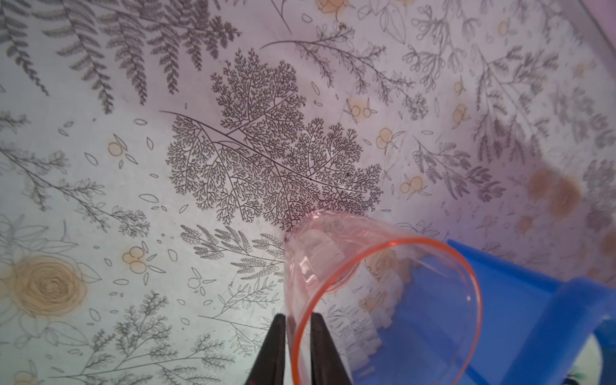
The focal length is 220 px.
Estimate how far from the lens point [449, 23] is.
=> ~6.3 inches
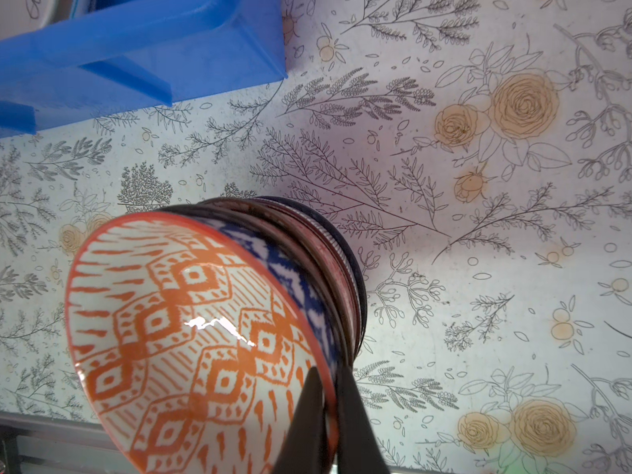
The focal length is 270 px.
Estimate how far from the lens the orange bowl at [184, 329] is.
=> ~5.9 inches
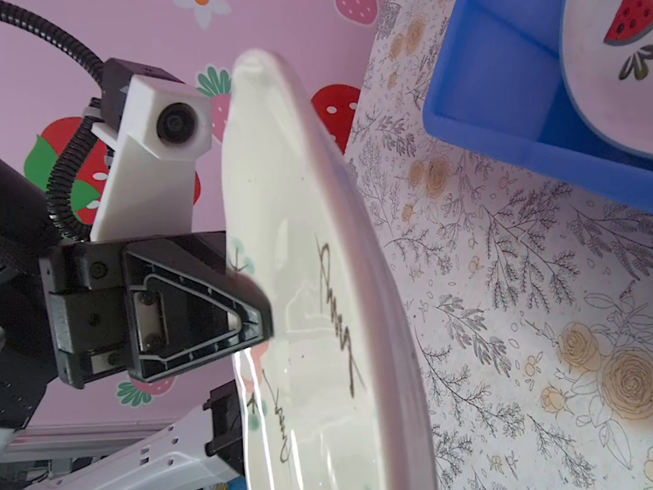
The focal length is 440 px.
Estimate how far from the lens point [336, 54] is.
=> ~26.7 inches
